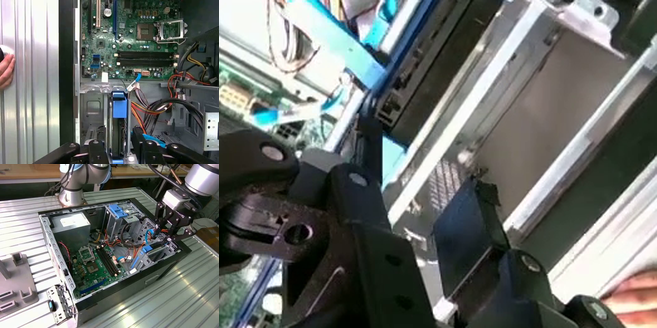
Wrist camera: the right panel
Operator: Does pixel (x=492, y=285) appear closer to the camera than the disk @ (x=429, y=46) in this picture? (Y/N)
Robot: Y
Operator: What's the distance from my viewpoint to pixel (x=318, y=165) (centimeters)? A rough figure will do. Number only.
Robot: 12
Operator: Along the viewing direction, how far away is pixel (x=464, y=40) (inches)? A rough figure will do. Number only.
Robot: 8
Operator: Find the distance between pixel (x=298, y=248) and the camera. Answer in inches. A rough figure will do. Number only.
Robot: 4
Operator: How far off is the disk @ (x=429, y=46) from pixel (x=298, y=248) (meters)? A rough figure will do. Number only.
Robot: 0.11
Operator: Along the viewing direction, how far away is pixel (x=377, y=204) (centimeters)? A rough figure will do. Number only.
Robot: 11
